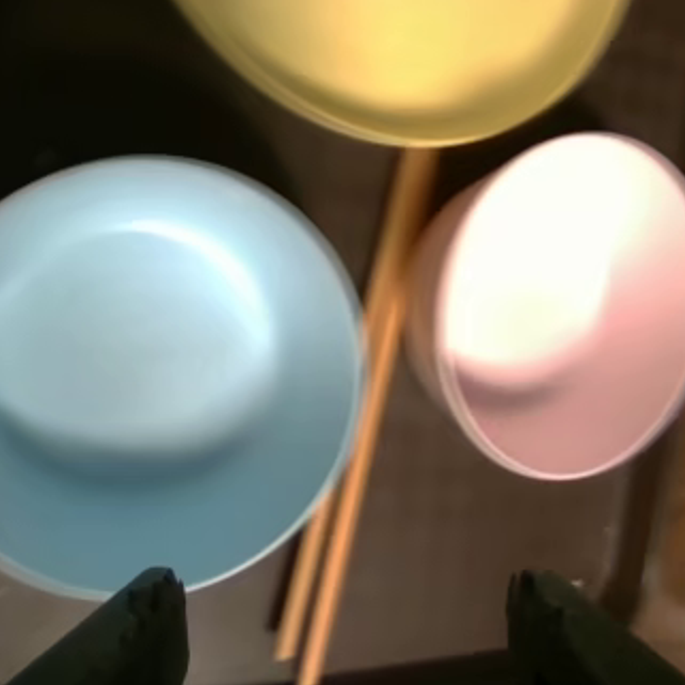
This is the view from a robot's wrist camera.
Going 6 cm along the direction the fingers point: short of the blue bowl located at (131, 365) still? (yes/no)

Yes.

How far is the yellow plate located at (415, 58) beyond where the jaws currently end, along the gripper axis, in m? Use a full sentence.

The forward distance from the fingertips along the gripper's pointing direction to the yellow plate located at (415, 58) is 0.191 m.

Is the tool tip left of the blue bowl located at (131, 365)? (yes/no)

No.

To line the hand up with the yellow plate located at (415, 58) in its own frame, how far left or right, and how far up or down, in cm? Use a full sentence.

To center the yellow plate located at (415, 58) on the tool axis, the gripper moves 2.5 cm to the right and 6.0 cm up.

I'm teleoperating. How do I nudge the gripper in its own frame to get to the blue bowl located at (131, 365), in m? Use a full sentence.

Using the gripper's own axes, the move from the fingertips to the blue bowl located at (131, 365) is 0.068 m to the left, 0.029 m down and 0.131 m forward.

